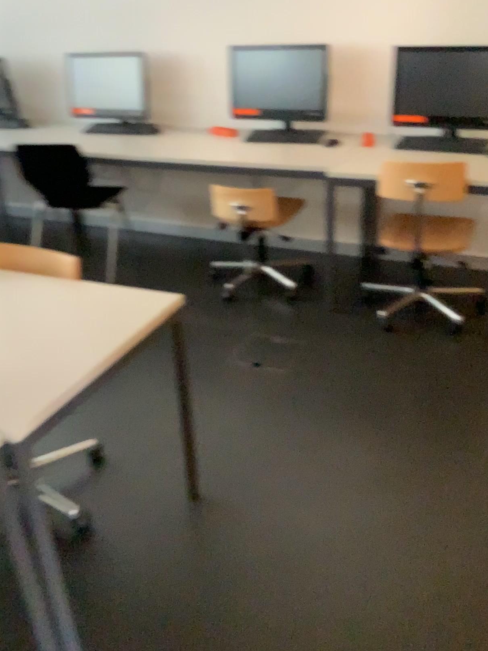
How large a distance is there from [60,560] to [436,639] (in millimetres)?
1078

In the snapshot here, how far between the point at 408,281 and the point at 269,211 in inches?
35.1

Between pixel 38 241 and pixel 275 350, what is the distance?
234 centimetres

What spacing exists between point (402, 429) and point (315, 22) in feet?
7.77

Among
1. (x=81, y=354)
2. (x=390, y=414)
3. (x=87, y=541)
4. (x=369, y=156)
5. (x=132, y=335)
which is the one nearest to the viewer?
(x=81, y=354)

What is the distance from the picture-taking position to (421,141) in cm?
329

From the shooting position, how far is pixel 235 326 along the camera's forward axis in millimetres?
3306

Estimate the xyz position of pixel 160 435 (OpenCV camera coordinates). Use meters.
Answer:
(-0.32, 0.42, 2.51)

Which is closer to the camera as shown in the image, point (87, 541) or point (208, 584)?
point (208, 584)

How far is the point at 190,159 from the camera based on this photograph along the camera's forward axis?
3403 mm

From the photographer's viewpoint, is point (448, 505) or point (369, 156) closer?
point (448, 505)

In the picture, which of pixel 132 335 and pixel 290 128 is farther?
pixel 290 128

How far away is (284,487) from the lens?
2.22m

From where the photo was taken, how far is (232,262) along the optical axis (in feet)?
13.0

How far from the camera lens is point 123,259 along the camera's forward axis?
4158mm

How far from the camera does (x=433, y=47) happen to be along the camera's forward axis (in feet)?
10.7

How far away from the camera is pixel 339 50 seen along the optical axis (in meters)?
3.58

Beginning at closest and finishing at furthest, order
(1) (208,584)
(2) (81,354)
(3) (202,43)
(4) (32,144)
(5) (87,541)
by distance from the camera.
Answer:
1. (2) (81,354)
2. (1) (208,584)
3. (5) (87,541)
4. (4) (32,144)
5. (3) (202,43)

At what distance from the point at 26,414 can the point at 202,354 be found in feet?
5.47

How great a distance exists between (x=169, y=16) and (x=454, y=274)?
7.49ft

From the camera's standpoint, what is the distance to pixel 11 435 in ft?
4.45

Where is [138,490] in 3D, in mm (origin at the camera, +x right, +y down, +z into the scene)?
(-358, 561, 2243)

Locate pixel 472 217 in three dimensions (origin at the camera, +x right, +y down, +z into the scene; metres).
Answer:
(1.11, -0.53, 3.18)
